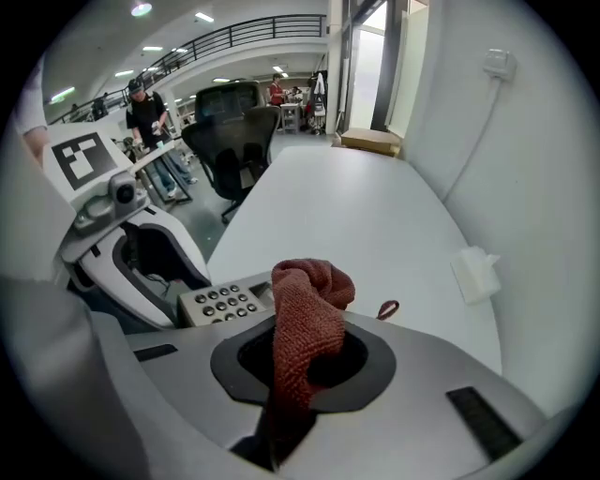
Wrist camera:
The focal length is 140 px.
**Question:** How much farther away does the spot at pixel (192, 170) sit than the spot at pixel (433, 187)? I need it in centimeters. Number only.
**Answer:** 180.4

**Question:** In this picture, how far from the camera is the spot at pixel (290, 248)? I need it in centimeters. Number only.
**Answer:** 25.3

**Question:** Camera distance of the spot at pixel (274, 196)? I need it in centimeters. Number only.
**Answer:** 34.8

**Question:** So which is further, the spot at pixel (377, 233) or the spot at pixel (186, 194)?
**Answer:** spot at pixel (186, 194)

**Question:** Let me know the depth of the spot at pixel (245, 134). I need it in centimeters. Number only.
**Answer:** 63.2

